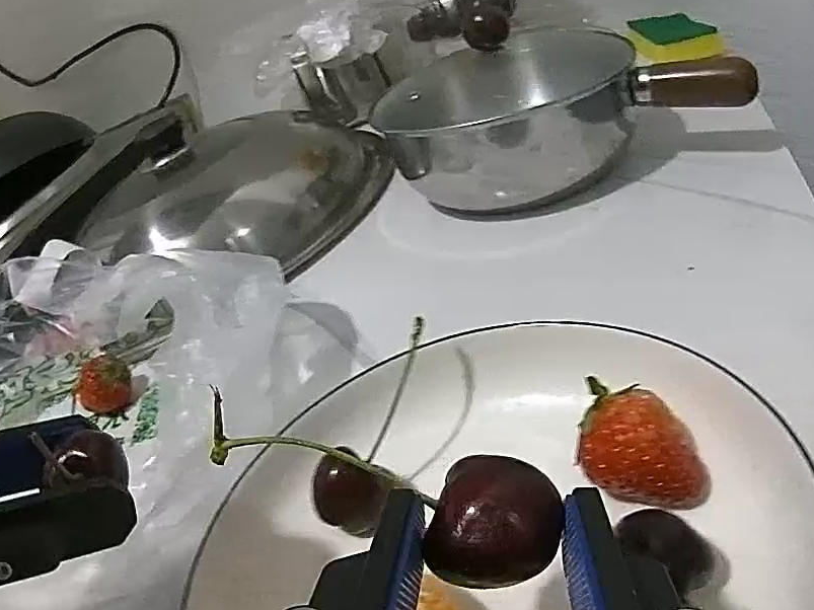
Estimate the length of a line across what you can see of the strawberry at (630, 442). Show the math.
Actual span ≈ 3.6 cm
Opposite edges: (579, 433), (699, 456)
Span in pixels = √((699 - 579)² + (456 - 433)²) = 122 px
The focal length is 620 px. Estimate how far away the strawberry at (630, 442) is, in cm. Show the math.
Distance = focal length × actual span / span in pixels = 620 × 3.6 / 122 = 18.3 cm
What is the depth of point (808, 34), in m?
0.520
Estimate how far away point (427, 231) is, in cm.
36.8
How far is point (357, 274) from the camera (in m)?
0.353
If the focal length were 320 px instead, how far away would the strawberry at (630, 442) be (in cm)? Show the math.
Distance = focal length × actual span / span in pixels = 320 × 3.6 / 122 = 9.4 cm
